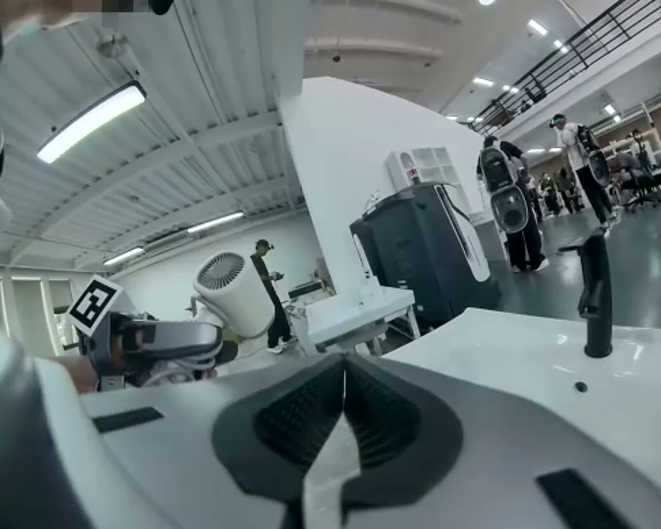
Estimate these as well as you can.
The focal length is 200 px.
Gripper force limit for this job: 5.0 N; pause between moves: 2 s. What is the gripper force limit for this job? 5.0 N
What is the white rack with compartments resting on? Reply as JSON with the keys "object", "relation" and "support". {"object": "white rack with compartments", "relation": "on", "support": "large dark machine"}
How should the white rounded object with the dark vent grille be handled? Grip it gently, keeping the vent clear.
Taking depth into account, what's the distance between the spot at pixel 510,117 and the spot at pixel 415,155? Taking depth into account, the spot at pixel 510,117 and the spot at pixel 415,155 are 465 cm apart.
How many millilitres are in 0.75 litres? 750 millilitres
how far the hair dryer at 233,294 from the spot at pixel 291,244 The spot at pixel 291,244 lies at a distance from the hair dryer at 233,294 of about 446 cm.
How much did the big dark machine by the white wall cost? Can't tell from the photo.
